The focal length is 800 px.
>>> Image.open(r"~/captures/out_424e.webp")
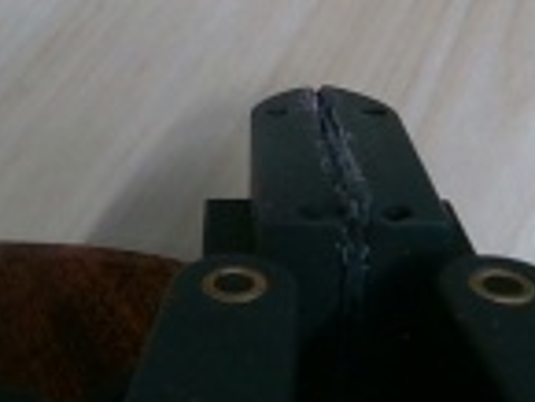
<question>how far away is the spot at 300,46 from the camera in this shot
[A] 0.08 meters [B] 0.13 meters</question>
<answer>[B] 0.13 meters</answer>
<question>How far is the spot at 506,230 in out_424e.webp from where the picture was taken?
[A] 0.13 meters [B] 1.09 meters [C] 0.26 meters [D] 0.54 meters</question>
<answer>[A] 0.13 meters</answer>
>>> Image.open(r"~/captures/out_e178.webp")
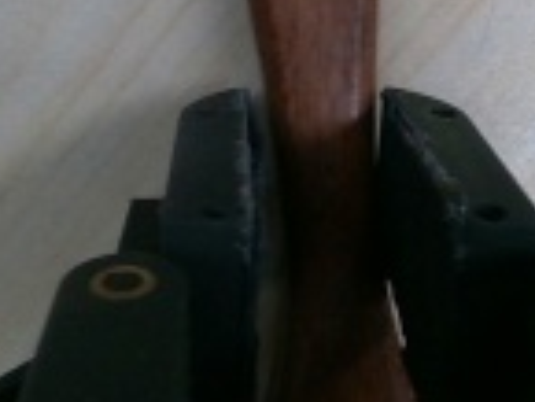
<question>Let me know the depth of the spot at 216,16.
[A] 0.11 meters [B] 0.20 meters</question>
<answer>[A] 0.11 meters</answer>
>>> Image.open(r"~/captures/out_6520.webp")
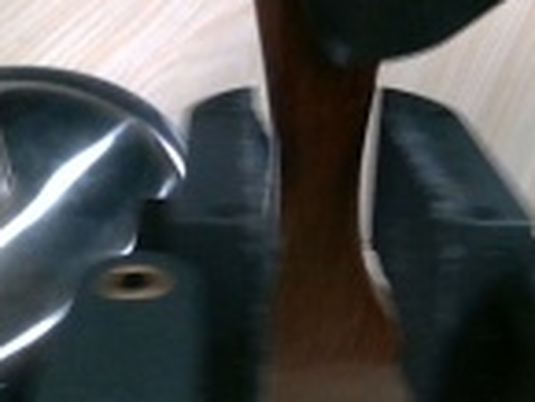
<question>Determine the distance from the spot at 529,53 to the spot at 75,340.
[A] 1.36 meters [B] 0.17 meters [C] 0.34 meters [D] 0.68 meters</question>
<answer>[C] 0.34 meters</answer>
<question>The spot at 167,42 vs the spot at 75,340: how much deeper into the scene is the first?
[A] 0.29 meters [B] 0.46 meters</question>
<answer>[A] 0.29 meters</answer>
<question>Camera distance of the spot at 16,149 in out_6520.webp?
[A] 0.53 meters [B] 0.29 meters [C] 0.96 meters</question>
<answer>[B] 0.29 meters</answer>
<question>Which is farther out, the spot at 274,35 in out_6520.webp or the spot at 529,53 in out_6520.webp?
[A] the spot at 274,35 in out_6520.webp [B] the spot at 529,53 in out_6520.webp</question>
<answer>[B] the spot at 529,53 in out_6520.webp</answer>
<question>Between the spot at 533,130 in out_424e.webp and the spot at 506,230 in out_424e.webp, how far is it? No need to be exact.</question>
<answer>0.02 meters</answer>
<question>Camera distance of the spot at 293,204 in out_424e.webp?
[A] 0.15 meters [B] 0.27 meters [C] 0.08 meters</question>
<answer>[C] 0.08 meters</answer>
